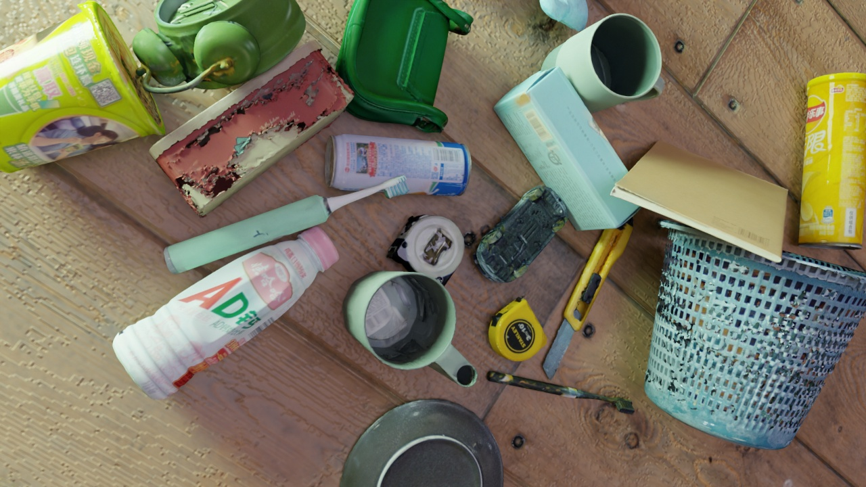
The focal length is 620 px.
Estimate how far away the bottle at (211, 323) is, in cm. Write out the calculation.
Edges: (127, 373), (328, 236)
Actual size ~ 21.4 cm
Size in the image = sqrt((328 - 127)**2 + (373 - 236)**2) = 243 px
Depth = focal length * actual size / size in the image = 620 * 21.4 / 243 = 54.6 cm
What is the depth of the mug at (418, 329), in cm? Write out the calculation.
Edges: (347, 329), (470, 363)
Actual size ~ 11.8 cm
Size in the image = sqrt((470 - 347)**2 + (363 - 329)**2) = 128 px
Depth = focal length * actual size / size in the image = 620 * 11.8 / 128 = 57.2 cm
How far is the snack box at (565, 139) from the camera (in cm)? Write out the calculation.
Edges: (522, 81), (619, 227)
Actual size ~ 18.3 cm
Size in the image = sqrt((619 - 522)**2 + (227 - 81)**2) = 175 px
Depth = focal length * actual size / size in the image = 620 * 18.3 / 175 = 64.8 cm
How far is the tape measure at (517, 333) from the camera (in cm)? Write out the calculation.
Edges: (500, 309), (529, 359)
Actual size ~ 6.1 cm
Size in the image = sqrt((529 - 500)**2 + (359 - 309)**2) = 58 px
Depth = focal length * actual size / size in the image = 620 * 6.1 / 58 = 65.2 cm
